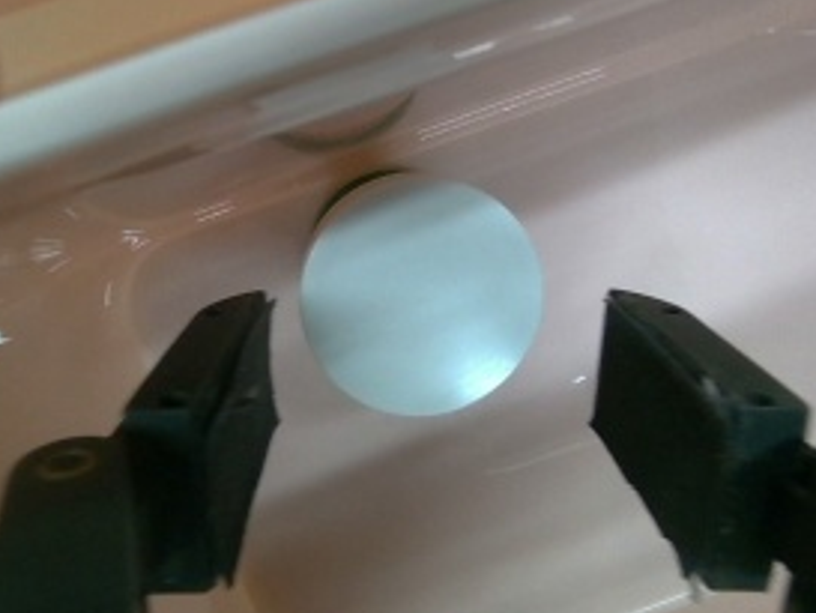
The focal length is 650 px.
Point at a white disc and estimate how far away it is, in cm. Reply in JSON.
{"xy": [422, 297], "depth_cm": 10.6}
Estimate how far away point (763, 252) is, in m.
0.168
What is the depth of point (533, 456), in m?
0.174
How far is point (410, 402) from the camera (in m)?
0.109
